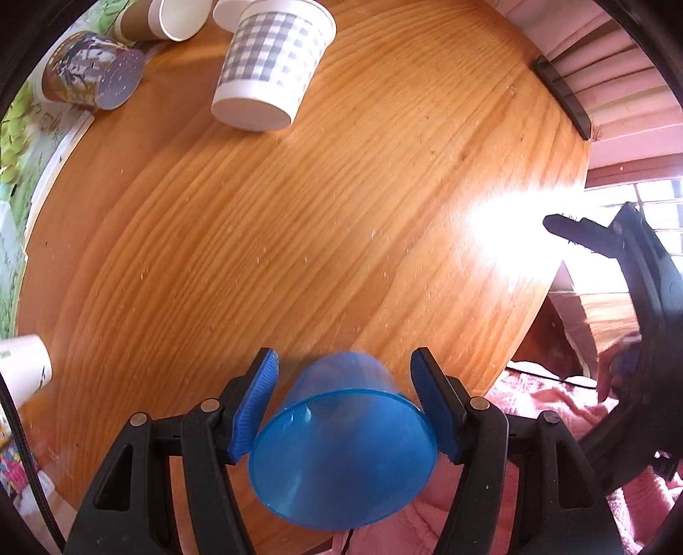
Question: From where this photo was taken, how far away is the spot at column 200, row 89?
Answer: 5.5 in

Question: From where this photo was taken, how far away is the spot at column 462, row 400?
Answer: 3.1 in

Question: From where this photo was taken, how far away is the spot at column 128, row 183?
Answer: 5.4 in

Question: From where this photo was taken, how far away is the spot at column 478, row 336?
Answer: 7.9 in

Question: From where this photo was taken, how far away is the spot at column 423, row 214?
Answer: 7.1 in

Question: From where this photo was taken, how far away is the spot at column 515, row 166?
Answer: 7.8 in

